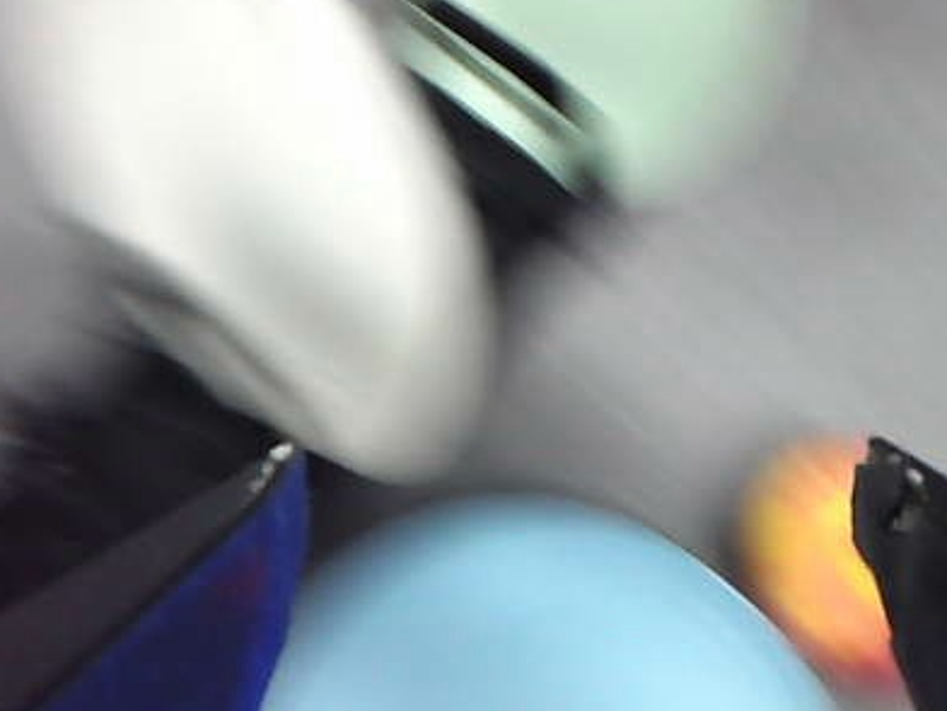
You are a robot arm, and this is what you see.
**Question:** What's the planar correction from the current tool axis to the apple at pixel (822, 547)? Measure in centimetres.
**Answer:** right by 7.6 cm and down by 13.7 cm

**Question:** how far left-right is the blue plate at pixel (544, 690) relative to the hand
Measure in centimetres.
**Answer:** left by 1.3 cm

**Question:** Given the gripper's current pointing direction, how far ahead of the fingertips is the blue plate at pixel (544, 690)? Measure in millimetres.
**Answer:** about 190 mm

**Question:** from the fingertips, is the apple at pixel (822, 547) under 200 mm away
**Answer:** no

